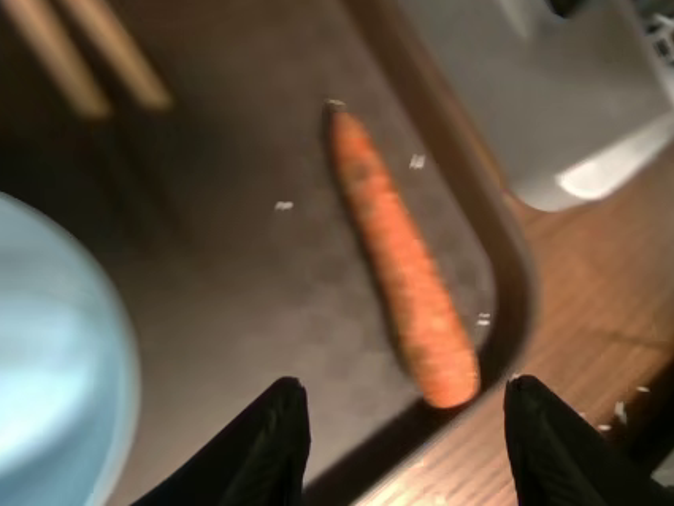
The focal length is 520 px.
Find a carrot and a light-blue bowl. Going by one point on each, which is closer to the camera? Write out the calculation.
Carrot: pixel (435, 341), depth ≈ 20.1 cm
Light-blue bowl: pixel (15, 384), depth ≈ 17.0 cm
Comparison: 17.0 < 20.1
Closer to the camera: light-blue bowl
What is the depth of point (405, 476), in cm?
21.8
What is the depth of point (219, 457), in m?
0.066
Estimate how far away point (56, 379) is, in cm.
17.4
